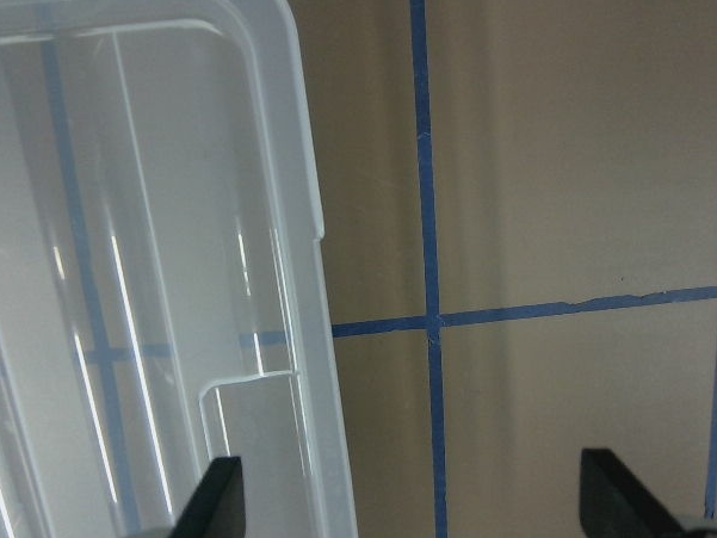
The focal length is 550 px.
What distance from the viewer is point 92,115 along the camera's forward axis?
1.178 ft

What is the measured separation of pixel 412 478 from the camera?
439mm

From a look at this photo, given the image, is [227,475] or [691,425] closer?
[227,475]

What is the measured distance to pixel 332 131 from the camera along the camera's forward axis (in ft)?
1.23

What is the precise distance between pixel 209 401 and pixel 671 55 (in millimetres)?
417

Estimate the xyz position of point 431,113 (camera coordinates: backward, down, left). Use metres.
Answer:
(-0.380, -0.108, -0.050)

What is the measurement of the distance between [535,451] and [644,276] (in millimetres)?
164

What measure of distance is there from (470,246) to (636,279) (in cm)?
13.6

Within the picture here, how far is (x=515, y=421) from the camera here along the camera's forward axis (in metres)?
0.44

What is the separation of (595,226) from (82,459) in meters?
0.41

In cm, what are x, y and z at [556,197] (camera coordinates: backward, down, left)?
(-40.1, -5.3, -14.5)

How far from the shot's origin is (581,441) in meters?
0.45

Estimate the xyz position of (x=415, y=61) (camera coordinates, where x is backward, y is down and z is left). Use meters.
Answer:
(-0.371, -0.141, -0.039)

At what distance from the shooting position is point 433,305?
0.41 m

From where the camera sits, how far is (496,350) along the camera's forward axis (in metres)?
0.42

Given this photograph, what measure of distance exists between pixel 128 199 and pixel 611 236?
34.8cm

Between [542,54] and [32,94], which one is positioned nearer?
[32,94]

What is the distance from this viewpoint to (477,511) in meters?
0.45

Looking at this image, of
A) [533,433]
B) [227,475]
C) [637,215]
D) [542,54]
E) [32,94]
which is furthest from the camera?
[533,433]

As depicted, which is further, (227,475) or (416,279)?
(416,279)

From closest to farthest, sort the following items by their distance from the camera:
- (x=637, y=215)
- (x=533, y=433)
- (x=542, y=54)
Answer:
(x=542, y=54) → (x=637, y=215) → (x=533, y=433)

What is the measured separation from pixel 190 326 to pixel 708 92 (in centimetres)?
41.2

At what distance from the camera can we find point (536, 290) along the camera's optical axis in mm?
415
